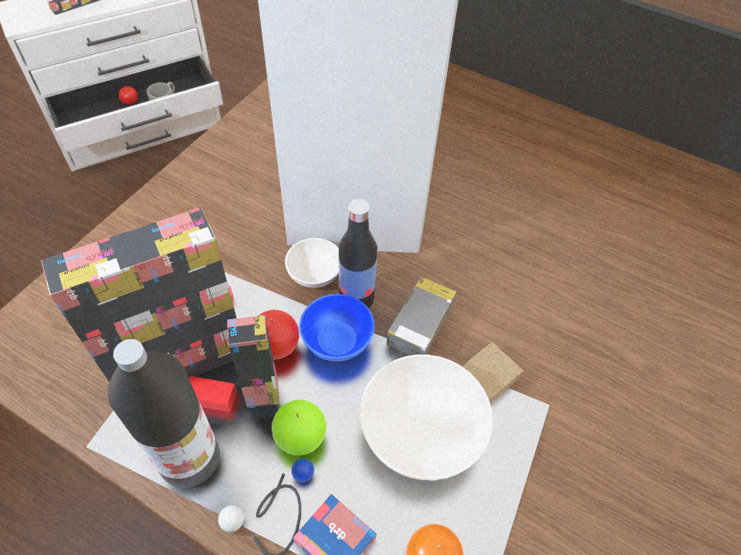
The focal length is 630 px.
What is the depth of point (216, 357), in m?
0.968
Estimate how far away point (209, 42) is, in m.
2.808
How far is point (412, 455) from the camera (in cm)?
91.4
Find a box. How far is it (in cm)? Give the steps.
Pixel: (421, 317)
Endpoints: (402, 351), (438, 284)
Apparent size = √((438 - 402)² + (351 - 284)²) = 76 px
Physical size ≈ 12.9 cm
Depth = focal length × physical size / apparent size = 630 × 12.9 / 76 = 106.9 cm
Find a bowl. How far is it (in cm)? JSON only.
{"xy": [312, 262], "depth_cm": 111.6}
